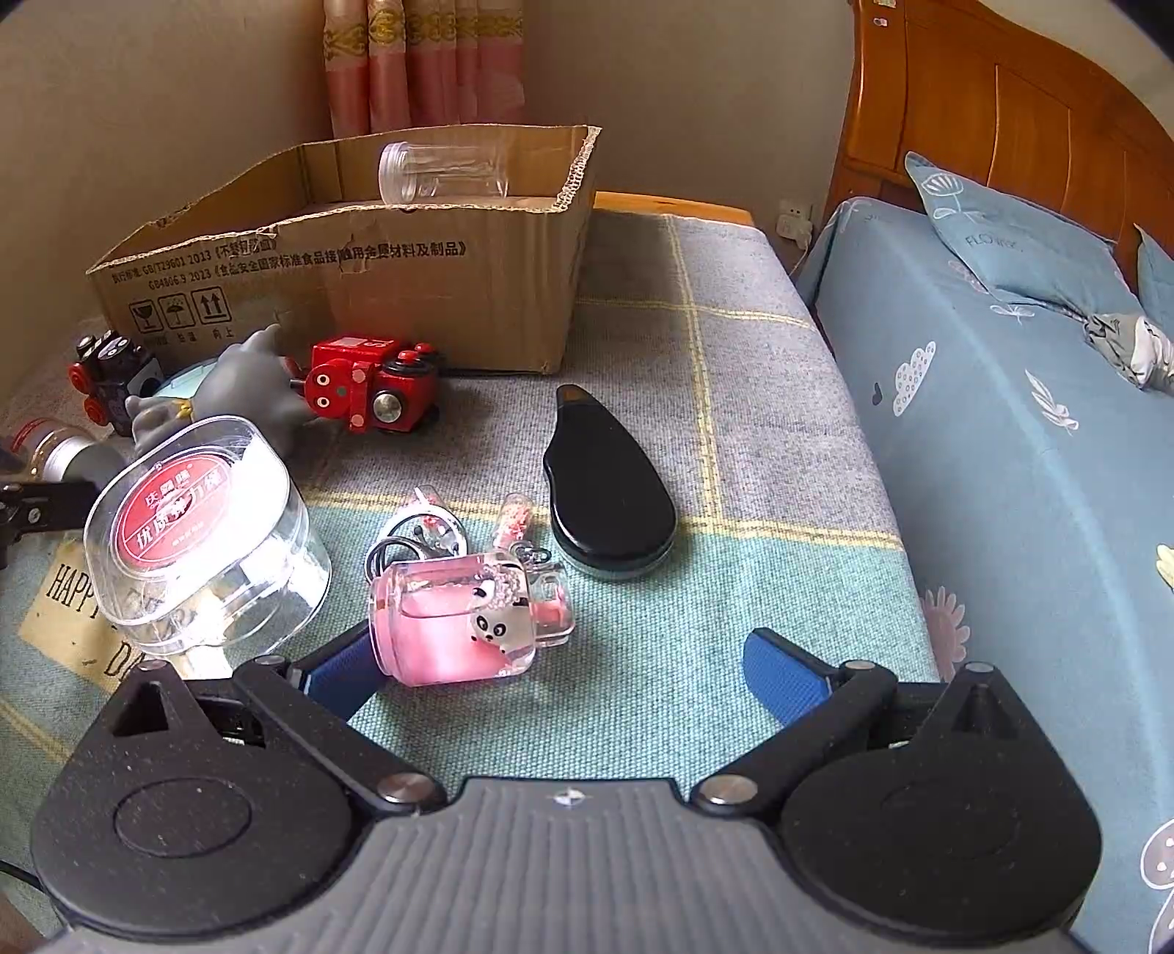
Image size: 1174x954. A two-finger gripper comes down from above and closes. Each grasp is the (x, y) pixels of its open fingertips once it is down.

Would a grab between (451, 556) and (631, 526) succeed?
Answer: No

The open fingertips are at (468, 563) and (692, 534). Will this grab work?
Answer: No

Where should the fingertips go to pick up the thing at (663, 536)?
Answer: [[513, 481], [678, 470]]

